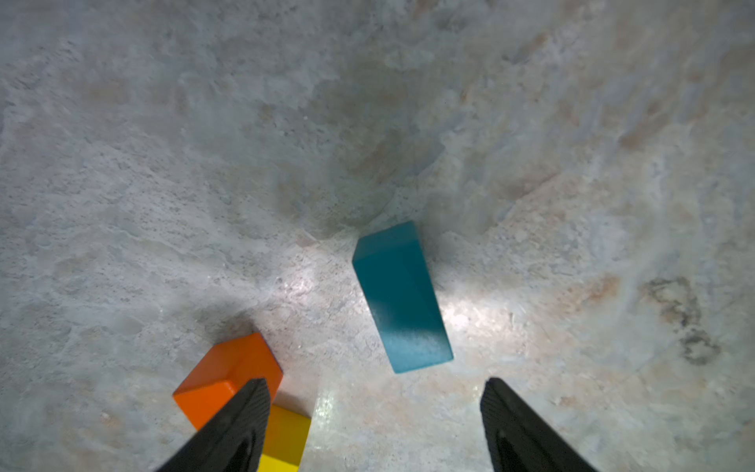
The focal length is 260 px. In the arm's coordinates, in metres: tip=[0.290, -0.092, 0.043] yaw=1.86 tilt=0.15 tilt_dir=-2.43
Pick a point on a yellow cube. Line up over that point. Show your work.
Yellow cube: at (286, 437)
Spot straight below the gripper: (377, 326)
Error right in the picture ≈ -0.047 m
Error up in the picture ≈ -0.056 m
Picture right, in the arm's axes = (cos(yaw), sin(yaw)) = (cos(1.86), sin(1.86)) = (-0.285, 0.958)
Picture up, in the arm's axes = (-sin(yaw), cos(yaw)) = (-0.958, -0.285)
Move = error right × picture right + error up × picture up = -0.047 × (-0.285, 0.958) + (-0.056) × (-0.958, -0.285) = (0.067, -0.029) m
Target = tip + move = (0.290, -0.092) + (0.067, -0.029) = (0.357, -0.121) m
Distance to move = √(0.067² + (-0.029)²) = 0.073 m
Lined up before the move (within 0.02 m)? 0.073 ≥ 0.02, so no
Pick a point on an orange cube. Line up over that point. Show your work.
Orange cube: at (229, 375)
Spot straight below the gripper: (377, 326)
Error right in the picture ≈ -0.060 m
Error up in the picture ≈ -0.005 m
Picture right, in the arm's axes = (cos(yaw), sin(yaw)) = (cos(1.86), sin(1.86)) = (-0.285, 0.958)
Picture up, in the arm's axes = (-sin(yaw), cos(yaw)) = (-0.958, -0.285)
Move = error right × picture right + error up × picture up = -0.060 × (-0.285, 0.958) + (-0.005) × (-0.958, -0.285) = (0.022, -0.056) m
Target = tip + move = (0.290, -0.092) + (0.022, -0.056) = (0.312, -0.148) m
Distance to move = √(0.022² + (-0.056)²) = 0.060 m
Lined up before the move (within 0.02 m)? 0.060 ≥ 0.02, so no
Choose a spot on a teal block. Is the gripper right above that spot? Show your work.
Teal block: at (402, 297)
Spot straight below the gripper: (377, 326)
Error right in the picture ≈ 0.010 m
Error up in the picture ≈ 0.029 m
Picture right, in the arm's axes = (cos(yaw), sin(yaw)) = (cos(1.86), sin(1.86)) = (-0.285, 0.958)
Picture up, in the arm's axes = (-sin(yaw), cos(yaw)) = (-0.958, -0.285)
Move = error right × picture right + error up × picture up = 0.010 × (-0.285, 0.958) + 0.029 × (-0.958, -0.285) = (-0.031, 0.001) m
Target = tip + move = (0.290, -0.092) + (-0.031, 0.001) = (0.259, -0.091) m
Distance to move = √((-0.031)² + 0.001²) = 0.031 m
Lined up (within 0.02 m)? 0.031 ≥ 0.02, so no
